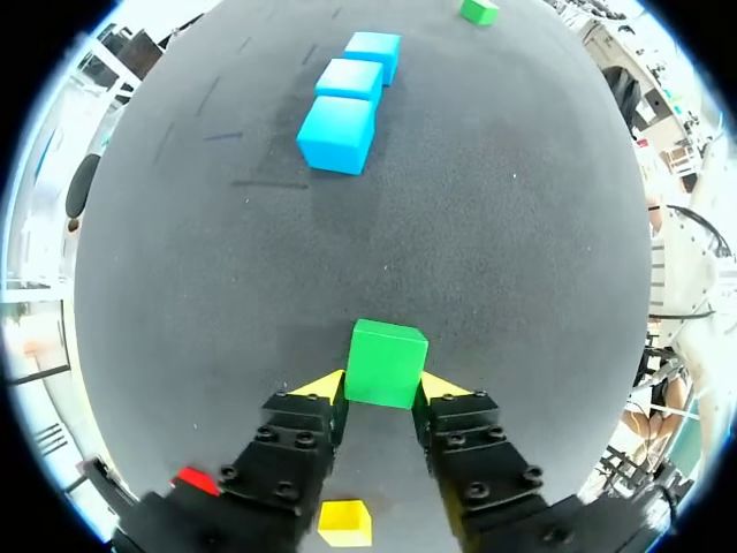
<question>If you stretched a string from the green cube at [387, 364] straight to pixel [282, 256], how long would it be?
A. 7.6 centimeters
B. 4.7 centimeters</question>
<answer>A</answer>
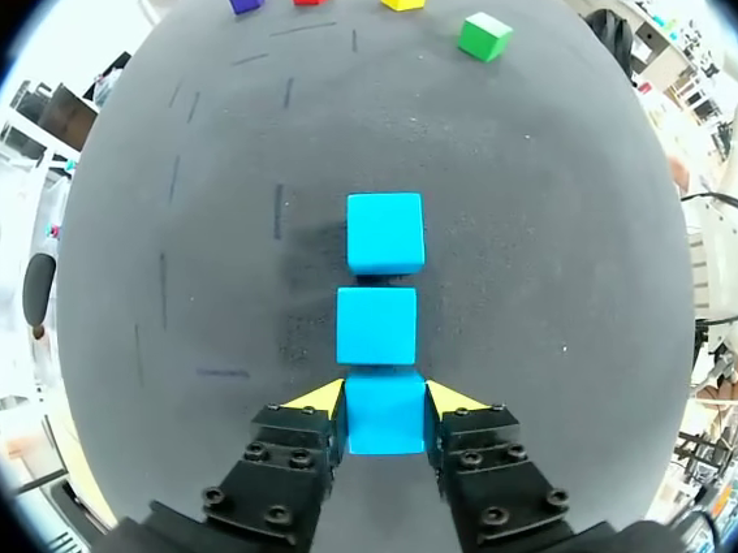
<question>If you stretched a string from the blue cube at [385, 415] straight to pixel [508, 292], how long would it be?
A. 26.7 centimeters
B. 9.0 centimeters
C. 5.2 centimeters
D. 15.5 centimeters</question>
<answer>B</answer>
